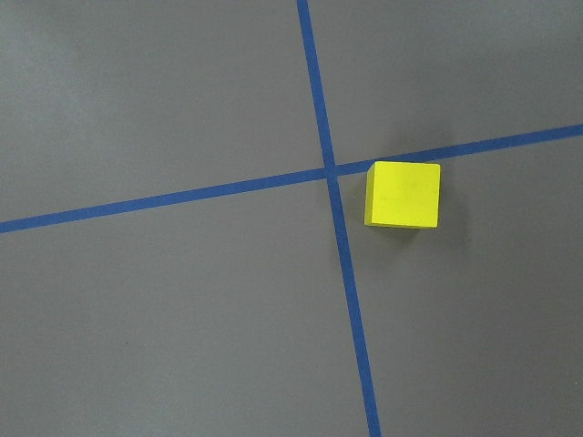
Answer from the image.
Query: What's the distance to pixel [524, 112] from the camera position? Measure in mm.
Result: 375mm
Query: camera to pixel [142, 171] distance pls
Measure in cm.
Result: 38.9cm
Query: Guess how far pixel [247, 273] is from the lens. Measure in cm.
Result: 38.2cm
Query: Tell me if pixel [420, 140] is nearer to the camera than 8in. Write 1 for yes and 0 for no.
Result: 0
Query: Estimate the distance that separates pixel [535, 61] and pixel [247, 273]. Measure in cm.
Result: 32.0cm
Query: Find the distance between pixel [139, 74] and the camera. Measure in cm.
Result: 39.2cm
